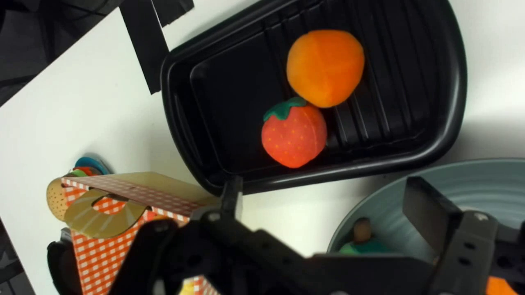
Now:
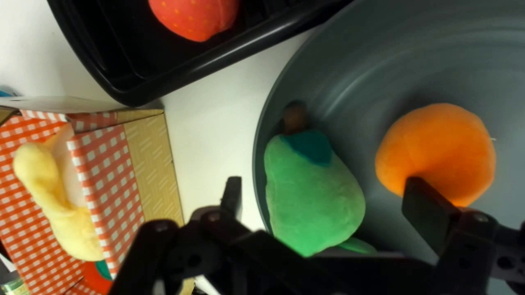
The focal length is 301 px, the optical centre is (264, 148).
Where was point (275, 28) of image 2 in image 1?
[354, 168]
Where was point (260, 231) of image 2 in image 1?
on the gripper
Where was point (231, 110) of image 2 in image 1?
[298, 206]
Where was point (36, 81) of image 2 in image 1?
[125, 154]
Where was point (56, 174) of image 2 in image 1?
hidden
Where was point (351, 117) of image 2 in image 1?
[405, 234]
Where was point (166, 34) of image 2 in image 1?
[253, 143]
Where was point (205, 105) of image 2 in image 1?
[275, 199]
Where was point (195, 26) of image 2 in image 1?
[294, 160]
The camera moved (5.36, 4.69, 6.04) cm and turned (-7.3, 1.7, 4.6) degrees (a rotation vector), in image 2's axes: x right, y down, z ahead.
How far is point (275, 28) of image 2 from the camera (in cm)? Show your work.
Same point in image 1: (354, 168)
Lens distortion: small
Without the rotation = (354, 168) rotated by (7.3, -1.7, -4.6) degrees = (344, 123)
Parallax in y = 123 − 28 = 95 px
Pixels from centre = 123 − 148 = -25 px
Depth = (focal length × move down − pixels from centre × move ahead) ÷ parallax = (301 × 4.69 − (-25) × 6.04) ÷ 95 = (1411.69 − (-151)) ÷ 95 = 1562.69 ÷ 95 = 16.4 cm
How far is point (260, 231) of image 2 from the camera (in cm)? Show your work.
Same point in image 1: it moves with the camera, so can't triangulate
Estimated depth ≈ 9.9 cm
